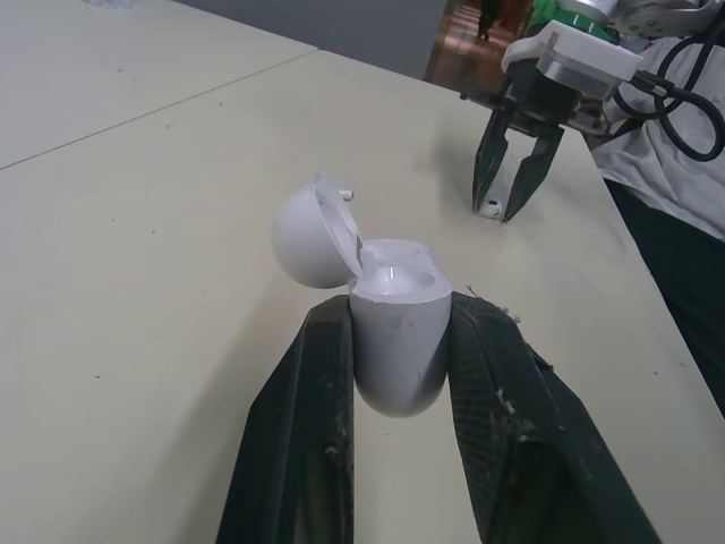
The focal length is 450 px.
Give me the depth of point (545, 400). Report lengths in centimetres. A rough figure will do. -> The depth is 6 cm.
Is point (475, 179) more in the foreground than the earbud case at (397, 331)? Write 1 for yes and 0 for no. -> 0
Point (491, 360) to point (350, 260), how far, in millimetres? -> Somewhere around 34 mm.
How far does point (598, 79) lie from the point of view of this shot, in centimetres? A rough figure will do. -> Estimated at 24 cm.
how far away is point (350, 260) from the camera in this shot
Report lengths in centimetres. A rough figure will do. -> Around 9 cm.
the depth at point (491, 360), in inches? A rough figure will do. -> It's roughly 3 in from the lens.
